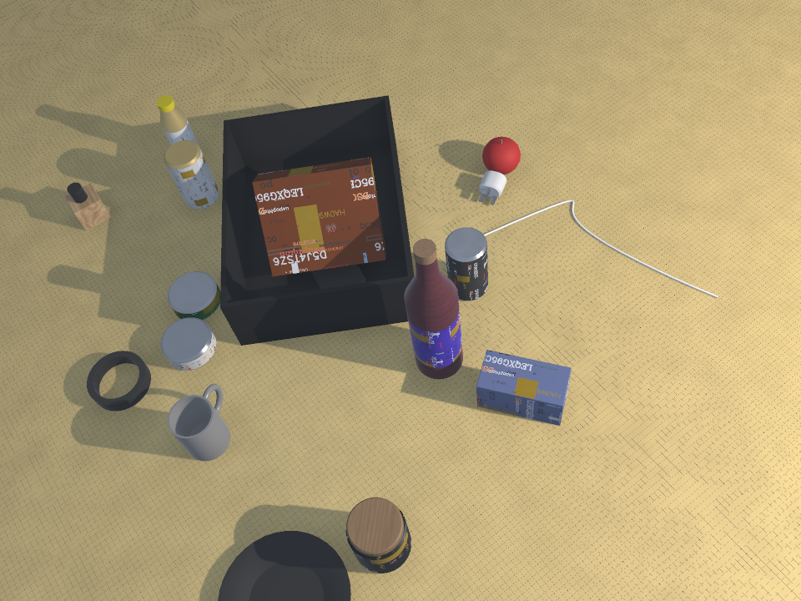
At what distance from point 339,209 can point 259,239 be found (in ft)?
0.667

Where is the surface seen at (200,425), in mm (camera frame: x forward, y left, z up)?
(1282, 313, -196)

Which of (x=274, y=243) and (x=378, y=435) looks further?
(x=274, y=243)

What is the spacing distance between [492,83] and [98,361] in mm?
903

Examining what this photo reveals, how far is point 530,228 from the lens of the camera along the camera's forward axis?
1.422m

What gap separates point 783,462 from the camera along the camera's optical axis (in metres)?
1.161

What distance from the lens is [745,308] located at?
1296mm

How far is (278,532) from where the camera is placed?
1.165m

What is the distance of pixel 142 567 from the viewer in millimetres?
1177

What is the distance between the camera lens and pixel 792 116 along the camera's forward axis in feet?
4.901

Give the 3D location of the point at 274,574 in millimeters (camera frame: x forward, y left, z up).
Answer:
(1147, 176, -384)

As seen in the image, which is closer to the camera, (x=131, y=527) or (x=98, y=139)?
(x=131, y=527)

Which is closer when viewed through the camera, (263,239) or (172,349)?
(172,349)

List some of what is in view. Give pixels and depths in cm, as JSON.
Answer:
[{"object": "bottle", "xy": [173, 121], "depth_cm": 150.2}]

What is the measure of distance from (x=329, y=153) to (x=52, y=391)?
0.648m

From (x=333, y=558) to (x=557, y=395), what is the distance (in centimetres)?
39.1

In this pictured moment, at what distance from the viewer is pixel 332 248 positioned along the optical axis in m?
1.360

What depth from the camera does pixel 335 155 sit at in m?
1.555
